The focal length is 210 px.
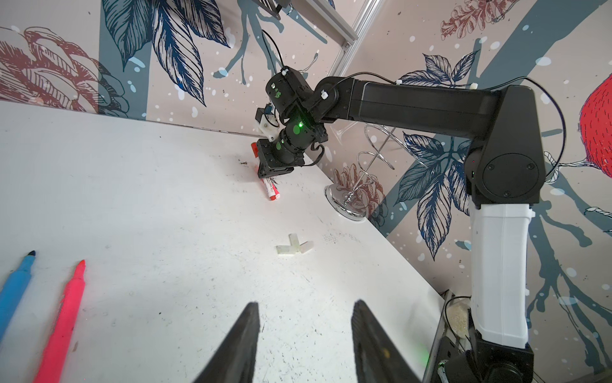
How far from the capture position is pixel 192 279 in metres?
0.30

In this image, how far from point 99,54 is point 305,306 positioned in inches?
23.45

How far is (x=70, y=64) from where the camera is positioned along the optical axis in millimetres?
408

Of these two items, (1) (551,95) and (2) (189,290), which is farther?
(1) (551,95)

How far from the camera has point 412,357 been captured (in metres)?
0.39

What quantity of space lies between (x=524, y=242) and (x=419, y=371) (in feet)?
0.89

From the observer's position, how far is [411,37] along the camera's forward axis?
65.3 cm

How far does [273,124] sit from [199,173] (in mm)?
186

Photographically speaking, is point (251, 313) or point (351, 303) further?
point (351, 303)

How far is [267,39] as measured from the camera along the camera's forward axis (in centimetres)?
61.7

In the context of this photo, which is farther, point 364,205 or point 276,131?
point 364,205

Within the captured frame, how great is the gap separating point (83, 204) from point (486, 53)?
0.87 m

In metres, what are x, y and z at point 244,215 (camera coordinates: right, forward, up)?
(-0.122, 0.439, -0.055)

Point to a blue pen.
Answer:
(16,284)

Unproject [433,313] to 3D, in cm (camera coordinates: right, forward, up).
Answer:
(30.8, 51.6, -28.5)

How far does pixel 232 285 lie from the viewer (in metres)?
0.32

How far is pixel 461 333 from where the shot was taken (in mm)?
487

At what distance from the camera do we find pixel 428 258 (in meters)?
0.67
